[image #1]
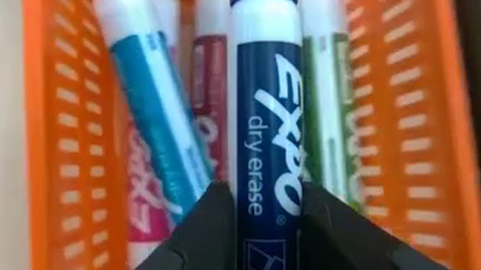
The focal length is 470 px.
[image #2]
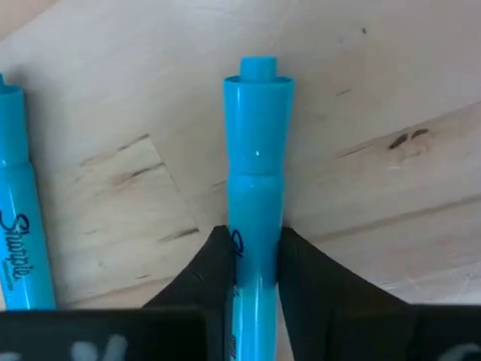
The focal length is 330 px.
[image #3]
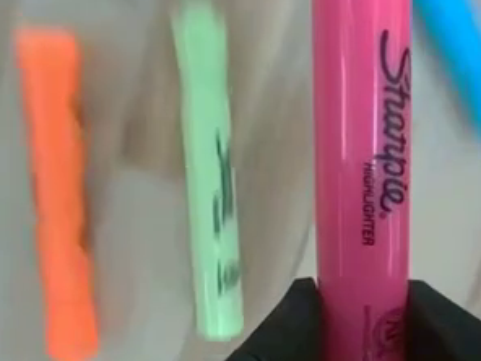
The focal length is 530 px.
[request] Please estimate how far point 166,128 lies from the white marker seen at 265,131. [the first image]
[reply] It comes to 48mm.
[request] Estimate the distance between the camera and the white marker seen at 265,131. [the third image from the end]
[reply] The white marker seen at 265,131 sits about 94mm away.
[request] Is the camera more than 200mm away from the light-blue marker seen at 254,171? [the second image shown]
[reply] No.
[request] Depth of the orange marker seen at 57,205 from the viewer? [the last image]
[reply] Close to 190mm.
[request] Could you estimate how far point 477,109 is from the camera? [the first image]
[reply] That's 182mm.
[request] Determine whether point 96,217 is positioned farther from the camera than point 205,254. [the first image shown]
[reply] Yes.
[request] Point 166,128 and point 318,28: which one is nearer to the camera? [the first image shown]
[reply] Looks like point 166,128.
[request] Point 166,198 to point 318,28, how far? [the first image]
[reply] The distance is about 79mm.
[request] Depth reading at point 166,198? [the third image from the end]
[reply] The camera is 139mm from point 166,198.
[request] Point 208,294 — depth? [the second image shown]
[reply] Estimated at 63mm.
